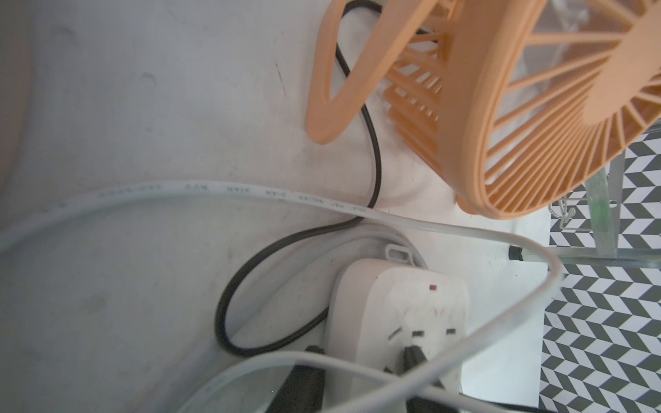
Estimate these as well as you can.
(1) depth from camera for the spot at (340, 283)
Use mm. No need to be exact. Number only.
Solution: 110
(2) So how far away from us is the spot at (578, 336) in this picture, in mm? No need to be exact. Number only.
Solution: 488
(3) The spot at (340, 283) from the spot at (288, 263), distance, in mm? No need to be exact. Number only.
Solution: 27
